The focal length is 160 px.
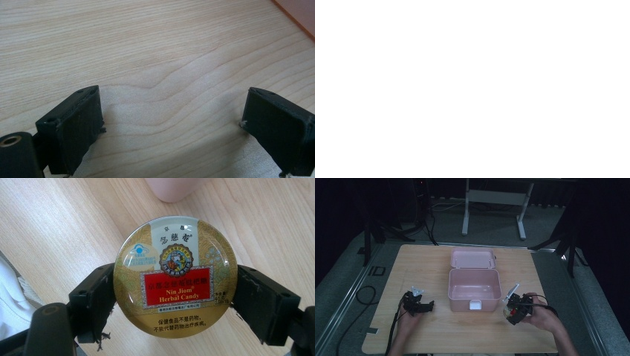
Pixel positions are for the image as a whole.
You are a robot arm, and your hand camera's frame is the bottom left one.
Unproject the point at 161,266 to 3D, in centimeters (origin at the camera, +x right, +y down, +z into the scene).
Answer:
(0.2, -0.1, 8.0)

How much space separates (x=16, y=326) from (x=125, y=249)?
0.820 ft

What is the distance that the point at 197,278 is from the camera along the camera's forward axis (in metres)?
0.08

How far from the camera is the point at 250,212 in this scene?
0.20m

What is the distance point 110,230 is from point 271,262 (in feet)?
0.69

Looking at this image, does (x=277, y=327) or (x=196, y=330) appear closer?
(x=277, y=327)

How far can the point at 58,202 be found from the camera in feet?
0.56

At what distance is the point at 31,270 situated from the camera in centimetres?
17.7

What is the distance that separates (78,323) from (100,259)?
12.6 centimetres

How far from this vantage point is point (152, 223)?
0.08m

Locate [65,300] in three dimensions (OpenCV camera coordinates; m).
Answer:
(-0.106, 0.039, 0.186)

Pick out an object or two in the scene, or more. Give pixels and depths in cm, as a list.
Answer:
- round candy tin (175, 276): 8.1 cm

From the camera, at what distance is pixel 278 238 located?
21.1cm

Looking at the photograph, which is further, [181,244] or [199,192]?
[199,192]

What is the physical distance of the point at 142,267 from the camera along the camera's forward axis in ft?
0.26

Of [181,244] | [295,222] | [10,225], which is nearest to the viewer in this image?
[181,244]

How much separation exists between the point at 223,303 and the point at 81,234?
0.531 ft

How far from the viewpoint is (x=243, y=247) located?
206mm
